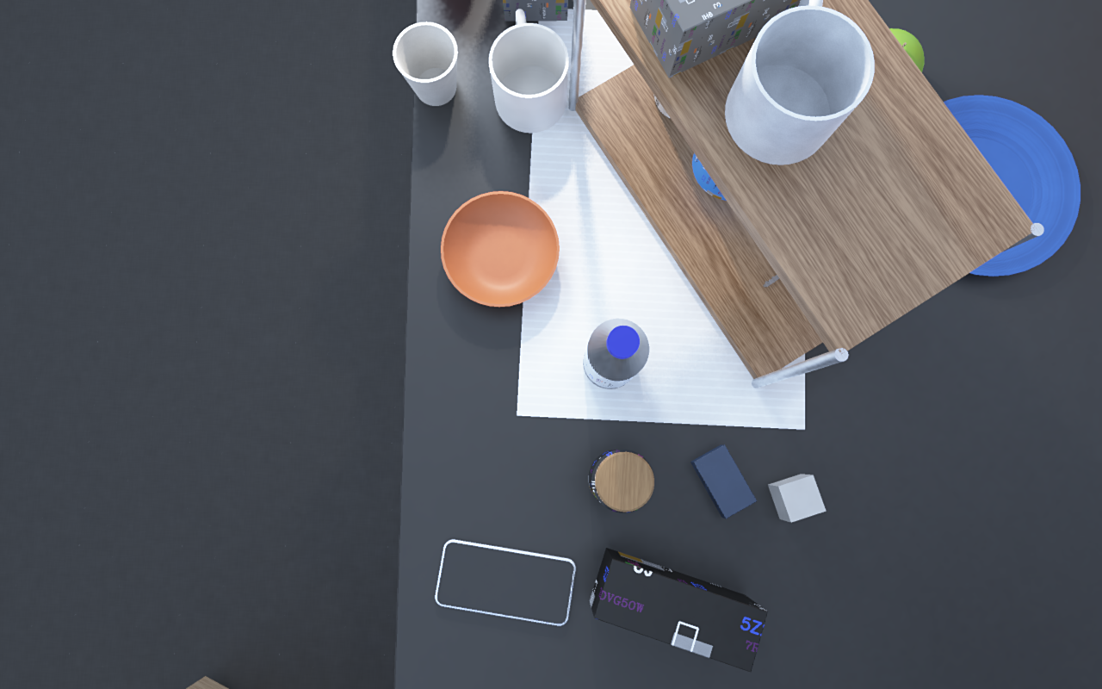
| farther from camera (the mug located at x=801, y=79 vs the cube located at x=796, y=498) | cube |
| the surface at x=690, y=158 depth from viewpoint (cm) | 88 |
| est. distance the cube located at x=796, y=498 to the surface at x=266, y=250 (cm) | 120 |
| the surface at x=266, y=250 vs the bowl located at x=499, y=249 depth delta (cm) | 68 |
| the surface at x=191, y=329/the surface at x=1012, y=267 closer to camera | surface at x=1012, y=267 |
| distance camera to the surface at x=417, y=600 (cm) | 82 |
